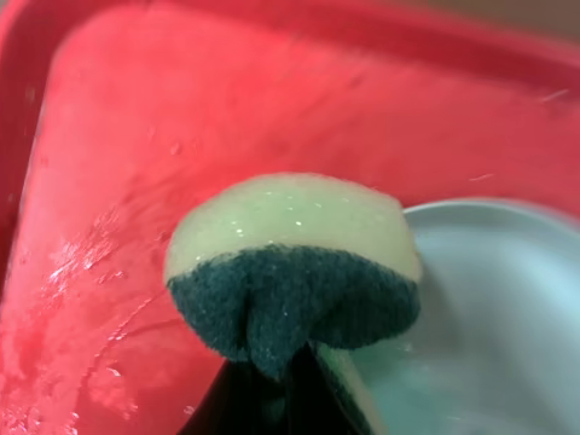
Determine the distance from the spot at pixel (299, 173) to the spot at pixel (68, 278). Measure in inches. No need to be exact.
Approx. 4 inches

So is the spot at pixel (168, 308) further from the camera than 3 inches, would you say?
Yes

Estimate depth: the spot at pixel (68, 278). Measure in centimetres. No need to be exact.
Approx. 14 centimetres

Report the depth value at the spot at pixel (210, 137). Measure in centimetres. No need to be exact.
Approx. 15 centimetres

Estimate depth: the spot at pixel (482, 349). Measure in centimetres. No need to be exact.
Approx. 16 centimetres

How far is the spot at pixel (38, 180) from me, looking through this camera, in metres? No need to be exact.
Approx. 0.14 metres

